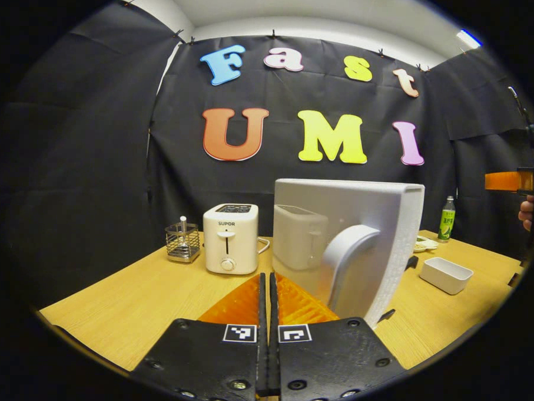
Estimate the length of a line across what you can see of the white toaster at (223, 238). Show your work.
Actual span ≈ 11.3 cm
Edge pixels: (203, 238), (257, 239)
Apparent span = √((257 − 203)² + (239 − 238)²) = 54 px
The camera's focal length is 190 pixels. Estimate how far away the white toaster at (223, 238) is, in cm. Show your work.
Depth = focal length × actual span ÷ apparent span = 190 × 11.3 ÷ 54 = 39.8 cm
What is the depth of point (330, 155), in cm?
79.4
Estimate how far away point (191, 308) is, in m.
0.234
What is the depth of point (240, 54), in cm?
76.5
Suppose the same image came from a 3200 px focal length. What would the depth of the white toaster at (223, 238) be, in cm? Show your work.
Depth = focal length × actual span ÷ apparent span = 3200 × 11.3 ÷ 54 = 669.6 cm
